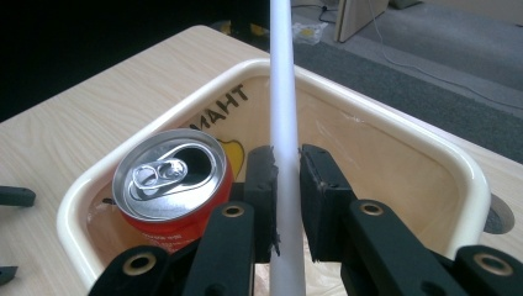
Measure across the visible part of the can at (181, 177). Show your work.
Actual size ≈ 5.4 cm
Opposite edges: (133, 225), (217, 142)
Apparent size = √((217 − 133)² + (225 − 142)²) = 118 px
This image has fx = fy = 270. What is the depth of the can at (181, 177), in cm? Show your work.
Distance from the camera = focal length × actual size / apparent size = 270 × 5.4 / 118 = 12.4 cm
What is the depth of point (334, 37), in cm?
168.4
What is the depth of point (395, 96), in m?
1.337
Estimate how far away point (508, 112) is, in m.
1.231
